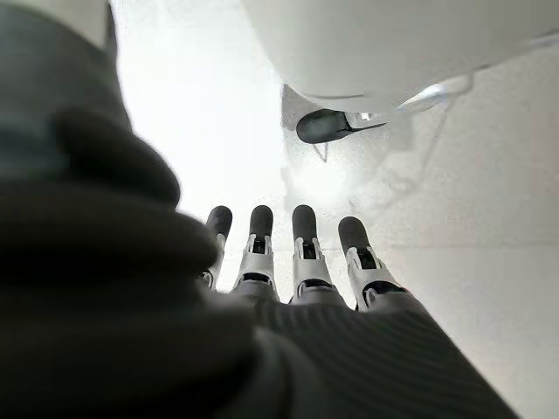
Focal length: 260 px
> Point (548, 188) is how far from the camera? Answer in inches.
17.6 inches
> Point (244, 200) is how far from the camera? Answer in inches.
23.6 inches
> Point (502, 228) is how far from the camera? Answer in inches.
20.3 inches
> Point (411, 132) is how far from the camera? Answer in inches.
20.4 inches
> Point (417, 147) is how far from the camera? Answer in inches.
20.7 inches
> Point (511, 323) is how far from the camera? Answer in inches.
21.4 inches
